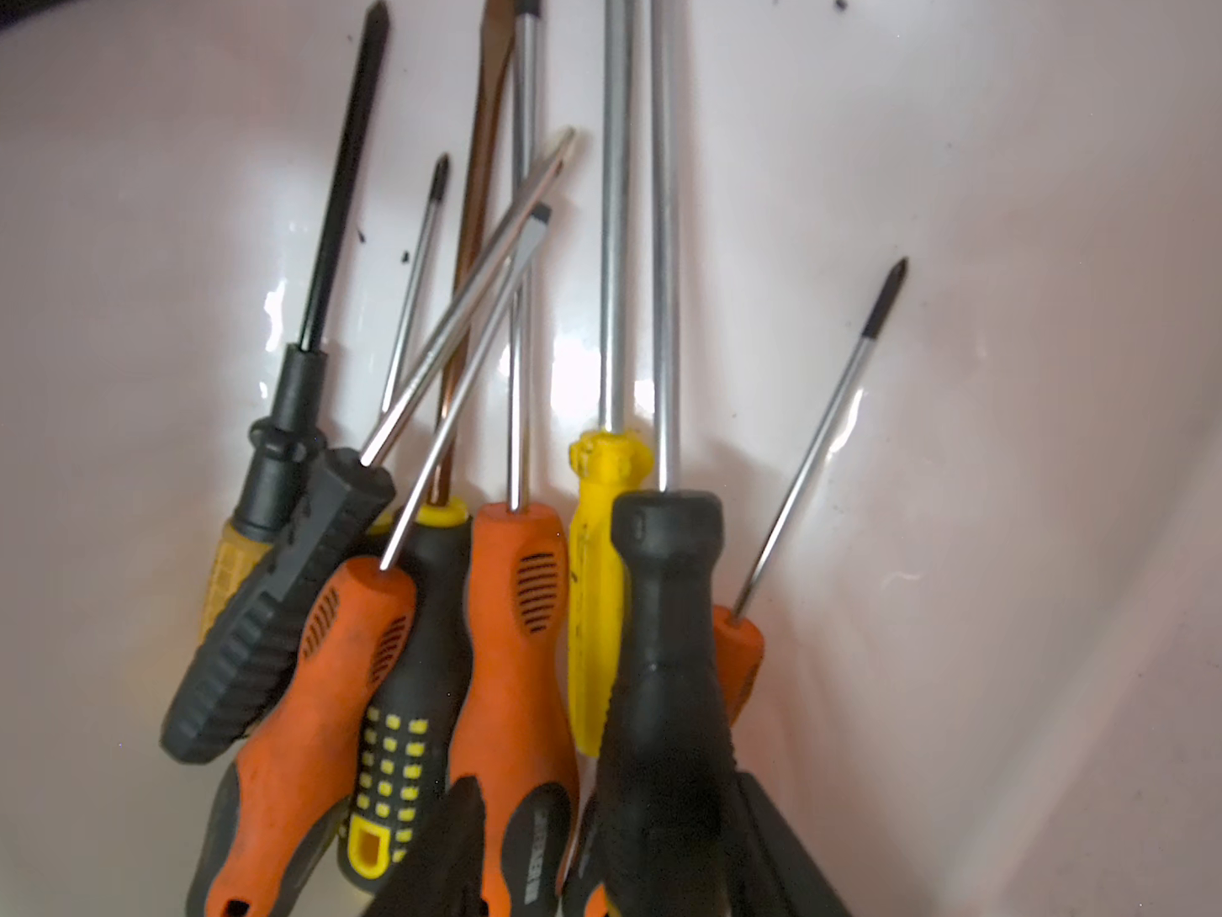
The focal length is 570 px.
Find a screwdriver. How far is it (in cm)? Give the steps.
Location: (235, 678)
Edge pixels: (181, 761), (565, 159)
Size in the image = √((565 − 181)² + (761 − 159)²) = 714 px
Actual size ≈ 14.3 cm
Distance = focal length × actual size ÷ size in the image = 570 × 14.3 ÷ 714 = 11.4 cm
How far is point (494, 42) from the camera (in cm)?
10.8
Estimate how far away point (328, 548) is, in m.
0.12
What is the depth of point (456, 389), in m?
0.12
